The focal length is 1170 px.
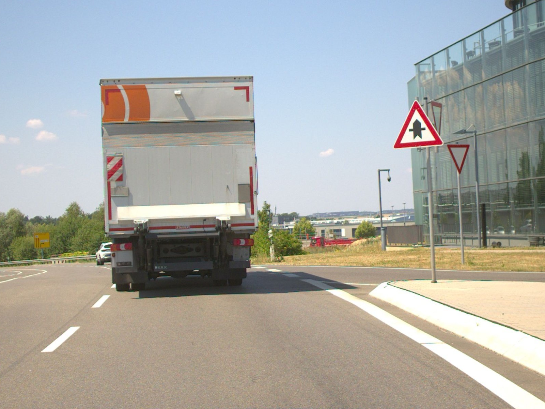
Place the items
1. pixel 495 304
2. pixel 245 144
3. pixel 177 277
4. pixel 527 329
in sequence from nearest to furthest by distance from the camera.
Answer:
1. pixel 527 329
2. pixel 495 304
3. pixel 245 144
4. pixel 177 277

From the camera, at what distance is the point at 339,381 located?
9.57 meters

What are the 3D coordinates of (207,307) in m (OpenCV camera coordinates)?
(-0.96, 1.52, 17.30)

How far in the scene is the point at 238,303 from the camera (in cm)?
1779

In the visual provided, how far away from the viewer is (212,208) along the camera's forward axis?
1890 cm

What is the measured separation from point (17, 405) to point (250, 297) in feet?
34.0

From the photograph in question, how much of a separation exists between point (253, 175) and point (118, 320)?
4007mm

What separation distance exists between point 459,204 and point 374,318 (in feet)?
144

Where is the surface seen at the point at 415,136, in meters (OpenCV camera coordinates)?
(2.25, -1.06, 18.29)

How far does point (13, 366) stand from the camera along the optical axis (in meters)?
11.2

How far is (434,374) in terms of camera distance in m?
9.88

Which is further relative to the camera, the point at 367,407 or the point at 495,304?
the point at 495,304

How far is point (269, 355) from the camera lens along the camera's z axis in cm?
1130

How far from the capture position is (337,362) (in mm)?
10642

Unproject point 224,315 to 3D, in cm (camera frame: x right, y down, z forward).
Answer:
(-65, 151, 1594)

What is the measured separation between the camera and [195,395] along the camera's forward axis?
9.05 meters

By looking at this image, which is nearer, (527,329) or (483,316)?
(527,329)

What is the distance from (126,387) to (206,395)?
0.88 m

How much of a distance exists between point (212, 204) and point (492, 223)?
27.0 m

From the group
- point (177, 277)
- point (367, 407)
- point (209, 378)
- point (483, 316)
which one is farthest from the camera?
point (177, 277)

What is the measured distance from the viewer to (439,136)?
1811 centimetres

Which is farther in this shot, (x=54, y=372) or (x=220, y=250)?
(x=220, y=250)

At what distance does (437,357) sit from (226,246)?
845 cm
